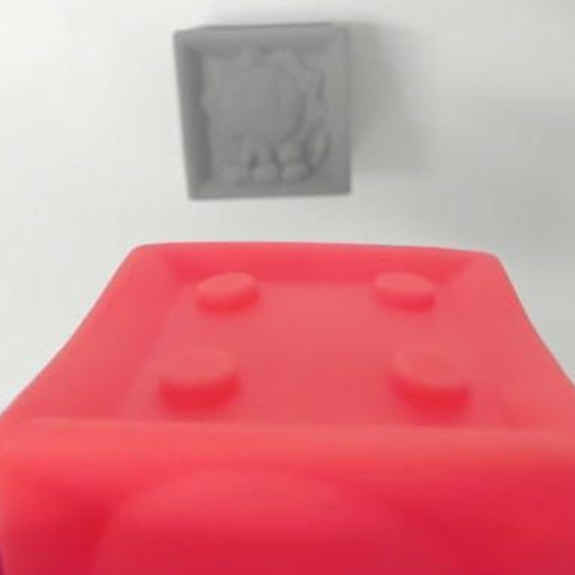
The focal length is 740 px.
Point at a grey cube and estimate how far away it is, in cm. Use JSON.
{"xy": [261, 87], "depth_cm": 23.8}
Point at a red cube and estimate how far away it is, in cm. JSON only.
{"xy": [140, 485], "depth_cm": 6.7}
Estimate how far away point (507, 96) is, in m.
0.287
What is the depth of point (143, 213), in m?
0.302
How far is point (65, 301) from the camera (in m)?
0.314
